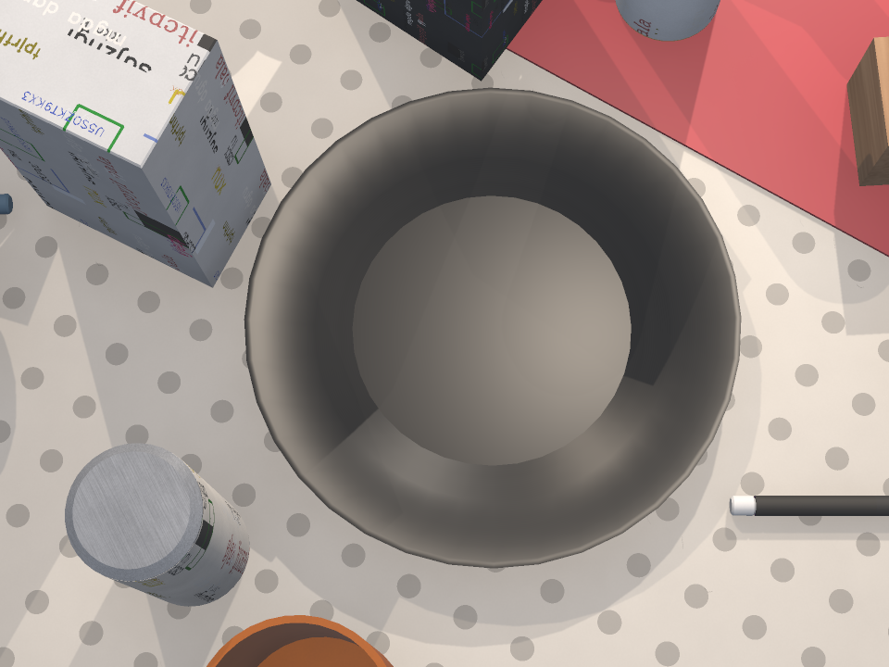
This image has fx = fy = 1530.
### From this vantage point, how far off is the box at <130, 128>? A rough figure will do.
Roughly 59 cm

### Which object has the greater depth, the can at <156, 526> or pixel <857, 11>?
Pixel <857, 11>

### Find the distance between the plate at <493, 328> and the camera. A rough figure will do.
Roughly 73 cm

